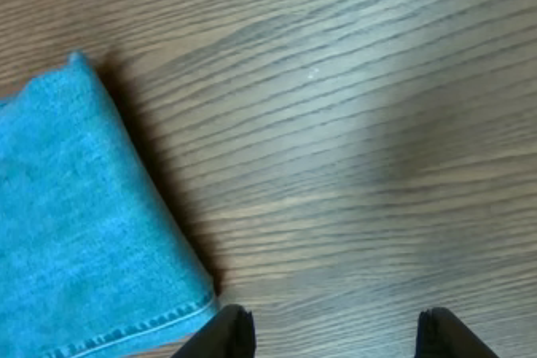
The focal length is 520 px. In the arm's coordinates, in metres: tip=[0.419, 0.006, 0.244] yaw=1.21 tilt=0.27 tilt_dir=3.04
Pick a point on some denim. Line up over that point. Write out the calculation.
Denim: pixel (16, 274)
Going straight down, the gripper lands at: (362, 136)
Offset right in the image ~ -0.242 m
Offset up in the image ~ -0.101 m
Image right, in the arm's axes = (cos(yaw), sin(yaw)) = (cos(1.21), sin(1.21)) = (0.353, 0.936)
Image up, in the arm's axes = (-sin(yaw), cos(yaw)) = (-0.936, 0.353)
Move = offset right * image right + offset up * image up = -0.242 * (0.353, 0.936) + (-0.101) * (-0.936, 0.353) = (0.009, -0.262) m
New position = tip + move = (0.419, 0.006) + (0.009, -0.262) = (0.428, -0.256) m
Length of the move = sqrt(0.009**2 + (-0.262)**2) = 0.262 m
Lined up already (within 0.02 m)? 0.262 >= 0.02, so no
